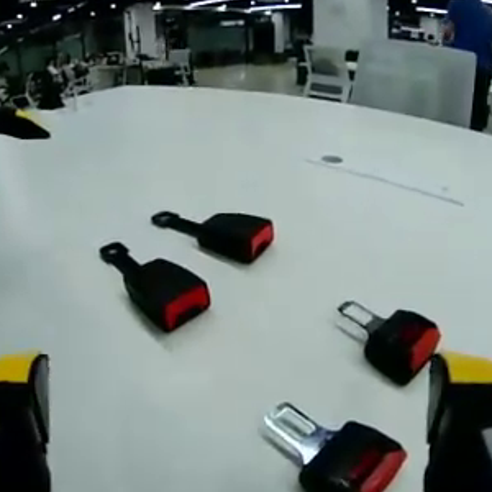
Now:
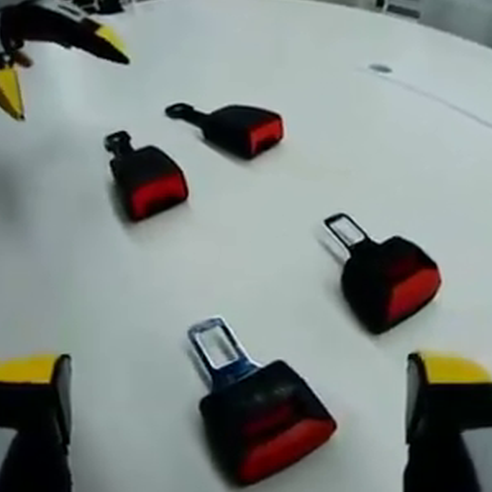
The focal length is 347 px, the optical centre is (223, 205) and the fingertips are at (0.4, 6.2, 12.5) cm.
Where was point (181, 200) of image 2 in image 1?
[205, 308]
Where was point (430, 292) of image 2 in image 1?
[434, 345]
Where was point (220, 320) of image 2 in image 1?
[287, 403]
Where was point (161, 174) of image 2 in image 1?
[185, 287]
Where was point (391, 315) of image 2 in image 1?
[412, 370]
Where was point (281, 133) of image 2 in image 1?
[272, 236]
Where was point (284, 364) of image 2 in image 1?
[355, 423]
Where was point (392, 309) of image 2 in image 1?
[412, 364]
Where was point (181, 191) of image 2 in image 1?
[204, 300]
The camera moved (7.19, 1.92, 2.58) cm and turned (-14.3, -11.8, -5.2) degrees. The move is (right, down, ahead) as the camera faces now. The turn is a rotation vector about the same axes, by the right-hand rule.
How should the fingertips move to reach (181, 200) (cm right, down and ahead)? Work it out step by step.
In image 1: (205, 308)
Lens distortion: small
With the camera's turn undone = (205, 308) rotated by (14.3, 11.8, 5.2) degrees = (271, 220)
Parallax in x = 271 − 181 = 90 px
Pixels from centre = 271 − 223 = 48 px
Depth = (focal length × move right − pixels from centre × move ahead) ÷ parallax = (347 × 7.19 − 48 × 2.58) ÷ 90 = (2494.93 − 123.84) ÷ 90 = 2371.09 ÷ 90 = 26.3 cm
Right of the camera = (x − centre x) × depth ÷ focal length = (181 − 223) × 26.3 ÷ 347 = -3.2 cm
Down from the camera = (y − centre y) × depth ÷ focal length = (200 − 205) × 26.3 ÷ 347 = -0.4 cm
From the fingertips = (right, down, depth) − fingertips = (-3.2, -0.4, 26.3) − (0.4, 6.2, 12.5) = (-3.6, -6.6, 13.8) cm
Between the fingers? no
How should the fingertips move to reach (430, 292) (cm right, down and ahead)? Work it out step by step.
In image 1: (434, 345)
Lens distortion: too large to triangulate
Estimated depth ≈ 16.6 cm
Right of the camera ≈ 11.7 cm
Down from the camera ≈ 4.9 cm
From the fingertips = (right, down, depth) − fingertips = (11.7, 4.9, 16.6) − (0.4, 6.2, 12.5) = (11.3, -1.3, 4.1) cm
Between the fingers? no
